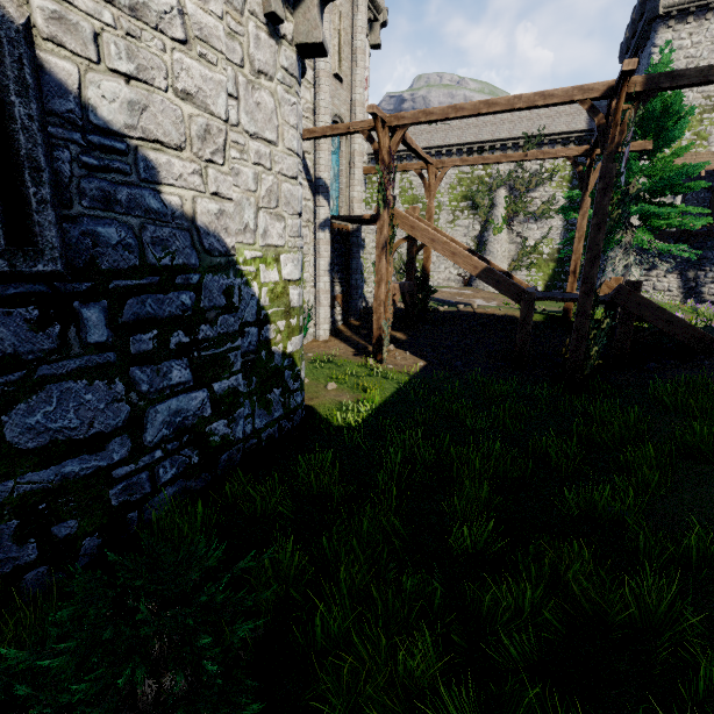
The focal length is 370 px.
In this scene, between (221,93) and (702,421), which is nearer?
(221,93)

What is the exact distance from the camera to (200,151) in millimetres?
4983

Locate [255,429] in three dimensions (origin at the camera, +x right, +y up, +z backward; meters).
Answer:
(-1.88, -1.33, -6.86)

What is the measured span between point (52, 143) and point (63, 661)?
4444 millimetres

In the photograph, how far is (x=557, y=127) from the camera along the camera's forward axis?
3186 centimetres

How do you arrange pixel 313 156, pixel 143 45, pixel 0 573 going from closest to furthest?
pixel 0 573
pixel 143 45
pixel 313 156

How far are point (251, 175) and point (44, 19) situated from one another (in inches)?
112

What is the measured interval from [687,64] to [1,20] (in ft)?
128

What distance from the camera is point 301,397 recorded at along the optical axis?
8.31 m

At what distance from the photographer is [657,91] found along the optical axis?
8753 mm

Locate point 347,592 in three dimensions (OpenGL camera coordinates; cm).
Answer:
(-11, -257, -411)

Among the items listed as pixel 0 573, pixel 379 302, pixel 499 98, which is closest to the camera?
pixel 0 573

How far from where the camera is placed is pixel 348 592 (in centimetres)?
411

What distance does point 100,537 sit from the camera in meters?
4.48

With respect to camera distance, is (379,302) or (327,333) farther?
(327,333)

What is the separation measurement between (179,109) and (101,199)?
166cm

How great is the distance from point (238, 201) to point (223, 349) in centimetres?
232

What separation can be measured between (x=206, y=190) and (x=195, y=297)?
4.94ft

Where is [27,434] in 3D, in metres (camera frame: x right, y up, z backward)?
(-3.27, -0.76, -3.65)

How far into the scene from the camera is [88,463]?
13.9 ft

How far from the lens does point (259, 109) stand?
5864 mm

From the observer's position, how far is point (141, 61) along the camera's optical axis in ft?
13.5

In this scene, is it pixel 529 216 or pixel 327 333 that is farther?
pixel 529 216
